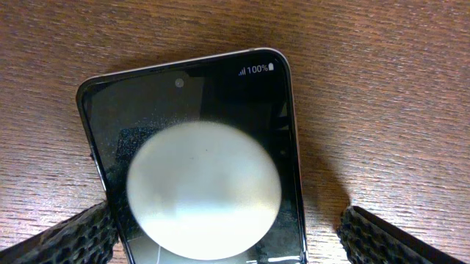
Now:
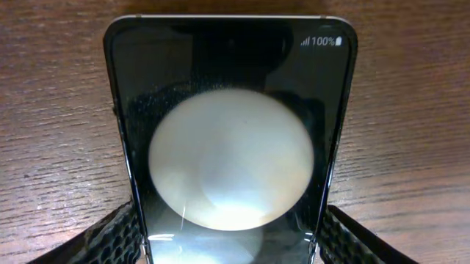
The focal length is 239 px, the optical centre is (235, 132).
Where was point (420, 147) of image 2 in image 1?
out of view
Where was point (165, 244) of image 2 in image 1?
out of view
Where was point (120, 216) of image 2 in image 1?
on the gripper
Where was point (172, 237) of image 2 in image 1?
out of view
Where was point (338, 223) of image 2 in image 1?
on the gripper
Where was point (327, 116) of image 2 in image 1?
moved
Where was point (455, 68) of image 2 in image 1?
out of view
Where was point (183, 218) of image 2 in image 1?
out of view
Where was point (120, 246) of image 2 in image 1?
on the gripper
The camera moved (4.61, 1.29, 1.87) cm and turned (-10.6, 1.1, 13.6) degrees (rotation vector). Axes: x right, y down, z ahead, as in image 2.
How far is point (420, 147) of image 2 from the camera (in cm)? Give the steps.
In image 1: out of view, so can't triangulate
Estimated depth ≈ 10.0 cm
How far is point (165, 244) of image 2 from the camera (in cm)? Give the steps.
In image 1: out of view, so can't triangulate
Estimated depth ≈ 9.1 cm
